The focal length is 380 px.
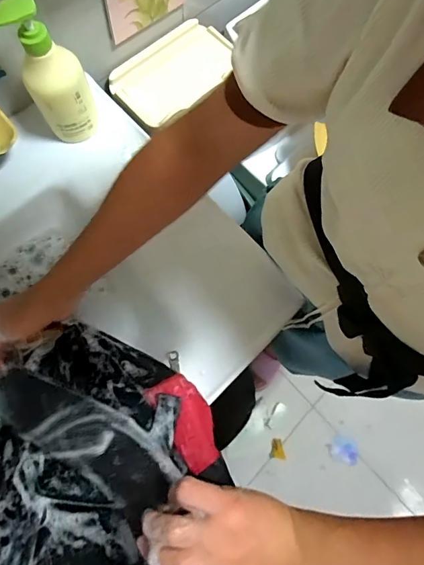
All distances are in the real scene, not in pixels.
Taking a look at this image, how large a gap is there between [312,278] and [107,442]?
10.75 inches

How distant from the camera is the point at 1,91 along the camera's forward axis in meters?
0.449

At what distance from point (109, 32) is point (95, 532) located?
0.618 metres

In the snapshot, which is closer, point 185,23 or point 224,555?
point 224,555

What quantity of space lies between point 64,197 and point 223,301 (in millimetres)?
276

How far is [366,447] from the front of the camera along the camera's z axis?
50.54 inches

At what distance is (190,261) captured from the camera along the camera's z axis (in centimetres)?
52.9

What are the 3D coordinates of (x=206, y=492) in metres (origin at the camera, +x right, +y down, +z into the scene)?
(-0.006, 0.163, 0.350)

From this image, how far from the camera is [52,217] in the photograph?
55.3cm

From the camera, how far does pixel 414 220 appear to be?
0.745 ft

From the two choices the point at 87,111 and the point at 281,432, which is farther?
the point at 281,432

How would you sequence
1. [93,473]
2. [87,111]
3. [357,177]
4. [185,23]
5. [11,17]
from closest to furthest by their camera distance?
[357,177] < [11,17] < [93,473] < [87,111] < [185,23]

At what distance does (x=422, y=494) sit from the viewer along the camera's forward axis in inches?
48.34

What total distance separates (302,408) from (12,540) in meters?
0.993

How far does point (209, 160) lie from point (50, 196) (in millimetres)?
296

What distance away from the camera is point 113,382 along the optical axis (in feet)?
1.545

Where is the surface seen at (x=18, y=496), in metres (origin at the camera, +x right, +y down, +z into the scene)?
(-0.202, 0.213, 0.440)

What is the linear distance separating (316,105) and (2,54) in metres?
0.396

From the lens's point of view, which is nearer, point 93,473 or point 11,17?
point 11,17

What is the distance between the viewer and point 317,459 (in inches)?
49.94

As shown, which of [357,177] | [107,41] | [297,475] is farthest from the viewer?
[297,475]

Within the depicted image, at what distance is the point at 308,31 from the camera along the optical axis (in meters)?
0.211

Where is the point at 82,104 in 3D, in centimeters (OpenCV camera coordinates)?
(-16.7, -23.0, 44.6)
